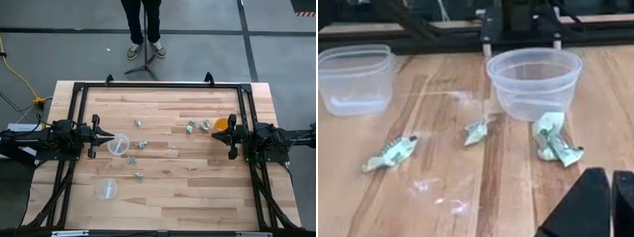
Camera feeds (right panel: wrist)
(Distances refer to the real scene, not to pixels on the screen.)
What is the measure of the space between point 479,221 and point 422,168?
99mm

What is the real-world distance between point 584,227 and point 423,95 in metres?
0.538

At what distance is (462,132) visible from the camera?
506 millimetres

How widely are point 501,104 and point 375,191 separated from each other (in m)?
0.174

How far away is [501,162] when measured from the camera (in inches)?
17.57

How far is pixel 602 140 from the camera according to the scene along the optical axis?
18.06 inches

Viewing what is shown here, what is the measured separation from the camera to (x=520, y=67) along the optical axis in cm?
54.2

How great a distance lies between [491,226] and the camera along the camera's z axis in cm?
36.6

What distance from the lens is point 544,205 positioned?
1.250ft

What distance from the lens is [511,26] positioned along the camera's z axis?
2.395 feet

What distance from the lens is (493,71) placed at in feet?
1.704

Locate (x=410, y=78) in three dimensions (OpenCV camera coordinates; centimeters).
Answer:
(-8.1, -5.4, 66.0)

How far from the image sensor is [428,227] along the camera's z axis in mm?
374

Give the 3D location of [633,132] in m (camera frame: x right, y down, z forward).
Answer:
(0.157, 0.014, 0.463)

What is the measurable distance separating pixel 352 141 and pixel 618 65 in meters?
0.346

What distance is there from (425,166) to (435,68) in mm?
253

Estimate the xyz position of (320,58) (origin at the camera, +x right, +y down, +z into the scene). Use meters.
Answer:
(-0.173, -0.069, 0.593)
